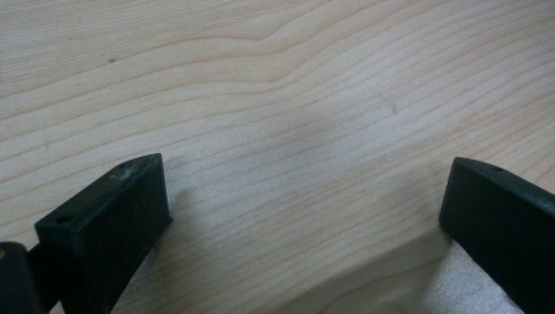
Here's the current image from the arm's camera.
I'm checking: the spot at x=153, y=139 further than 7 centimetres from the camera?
yes
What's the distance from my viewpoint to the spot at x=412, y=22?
13.6 centimetres
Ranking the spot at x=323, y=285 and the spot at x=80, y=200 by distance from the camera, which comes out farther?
the spot at x=323, y=285
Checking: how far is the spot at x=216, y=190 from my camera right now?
10.0 centimetres
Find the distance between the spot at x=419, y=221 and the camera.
9.6 centimetres
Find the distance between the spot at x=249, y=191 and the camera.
10.0 centimetres
